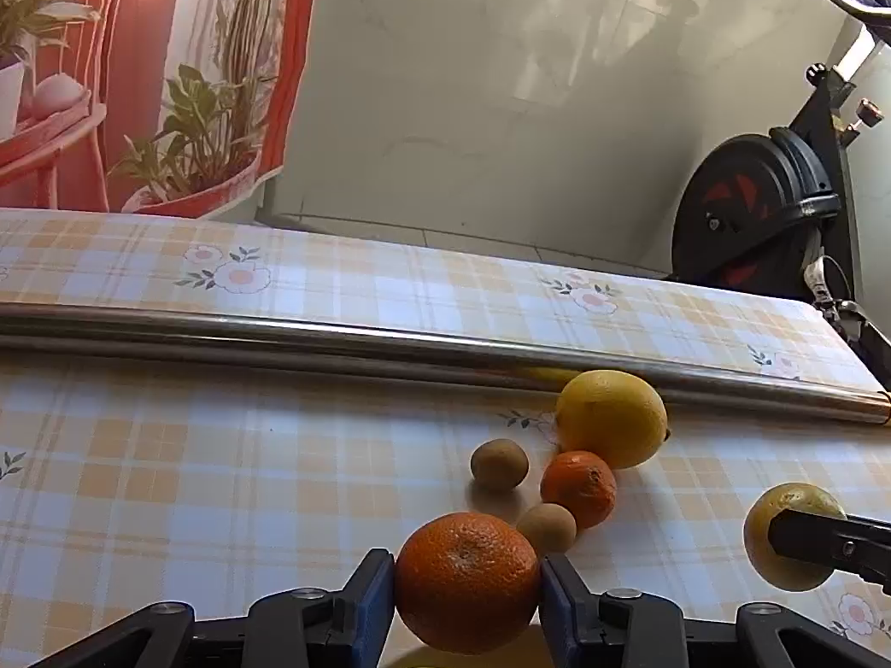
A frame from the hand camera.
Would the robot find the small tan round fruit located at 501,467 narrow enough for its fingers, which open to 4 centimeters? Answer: yes
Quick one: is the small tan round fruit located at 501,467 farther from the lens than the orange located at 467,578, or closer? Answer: farther
